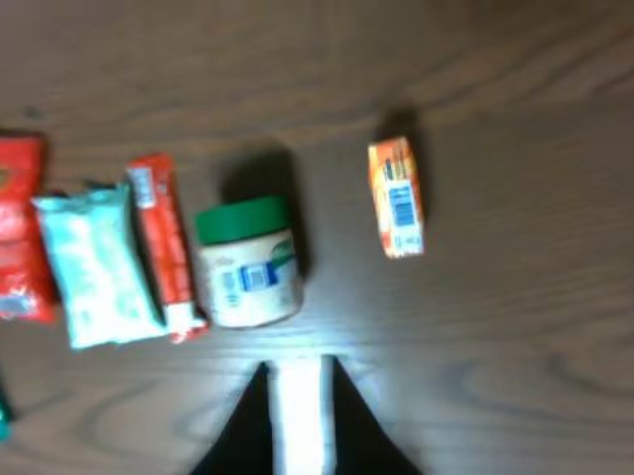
Query: I'd like the distance from the camera to the point at (37,447).
Result: 39.8 centimeters
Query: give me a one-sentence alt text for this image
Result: A blurry wrist-camera view of a jar, a small box and several packets on a dark wood-grain surface.
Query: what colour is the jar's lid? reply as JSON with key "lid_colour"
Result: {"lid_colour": "green"}
Query: How far off is the point at (132,128) from whoever took this picture?
Result: 34.3 centimeters
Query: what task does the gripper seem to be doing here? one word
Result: Picking
Query: Determine whether the orange box near (395,198) is positioned at a distance of less than 40 centimeters from the camera. (yes/no)
Result: Yes
